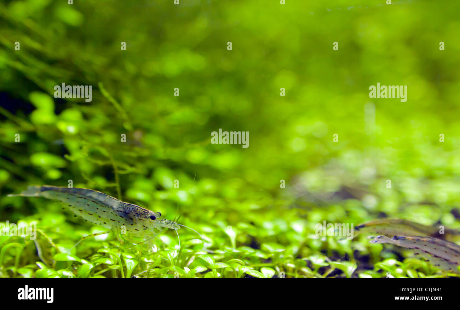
Grasp planning: width of the spotted shrimp located at column 105, row 210? Reply in plain English. -> About 0.9 centimeters.
How long is the spotted shrimp located at column 105, row 210? Reply in plain English. -> It comes to about 4.6 centimeters.
